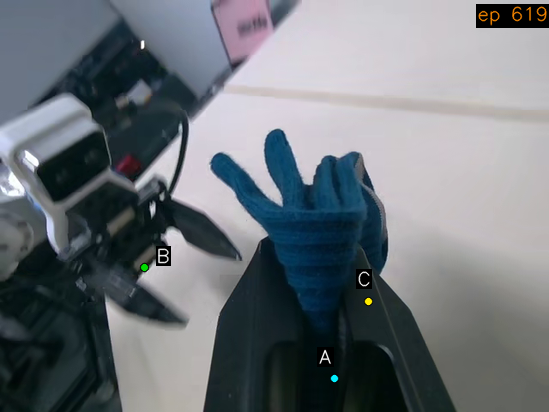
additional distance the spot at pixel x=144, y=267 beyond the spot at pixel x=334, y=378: 16.7 centimeters.
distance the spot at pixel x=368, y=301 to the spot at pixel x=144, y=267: 20.0 centimeters.
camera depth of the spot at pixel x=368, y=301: 6.3 centimeters.
